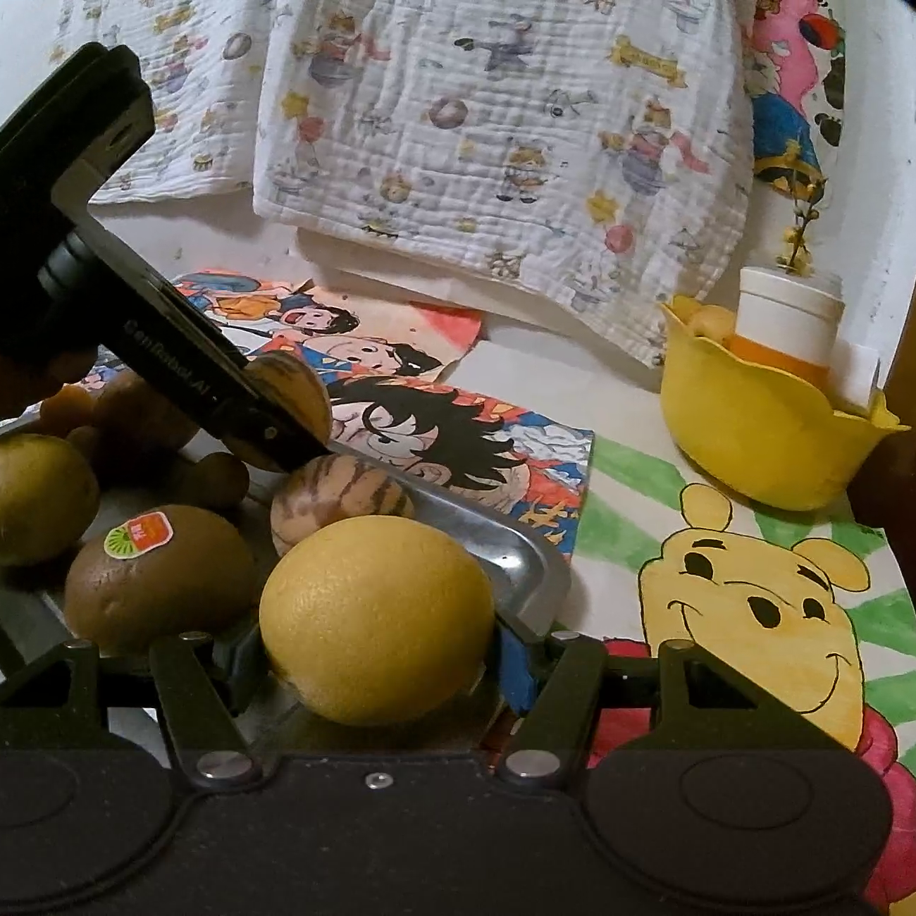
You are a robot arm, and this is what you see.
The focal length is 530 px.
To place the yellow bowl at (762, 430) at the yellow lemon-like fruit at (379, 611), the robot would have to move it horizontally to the left in the image.
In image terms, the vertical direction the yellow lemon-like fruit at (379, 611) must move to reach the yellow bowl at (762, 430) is up.
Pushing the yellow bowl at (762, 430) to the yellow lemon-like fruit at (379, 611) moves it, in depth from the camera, closer
